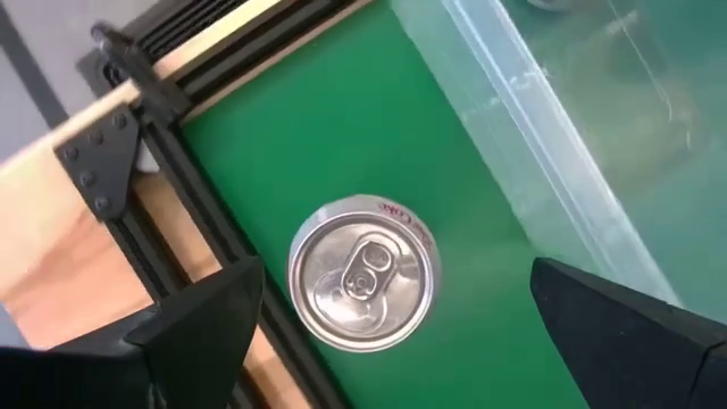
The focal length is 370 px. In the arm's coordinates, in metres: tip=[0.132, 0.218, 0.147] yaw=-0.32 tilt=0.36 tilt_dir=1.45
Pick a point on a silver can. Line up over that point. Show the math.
Silver can: pixel (365, 268)
Spot straight below the gripper: (399, 257)
Error right in the picture: about -0.014 m
Error up in the picture: about -0.005 m
Picture right, in the arm's axes = (cos(yaw), sin(yaw)) = (cos(-0.32), sin(-0.32)) = (0.949, -0.315)
Picture up, in the arm's axes = (-sin(yaw), cos(yaw)) = (0.315, 0.949)
Move = error right * picture right + error up * picture up = -0.014 * (0.949, -0.315) + (-0.005) * (0.315, 0.949) = (-0.015, 0.000) m
New position = tip + move = (0.132, 0.218) + (-0.015, 0.000) = (0.117, 0.218) m
Length of the move = sqrt((-0.015)^2 + 0.000^2) = 0.015 m
Lined up already (within 0.02 m)? 0.015 < 0.02, so yes
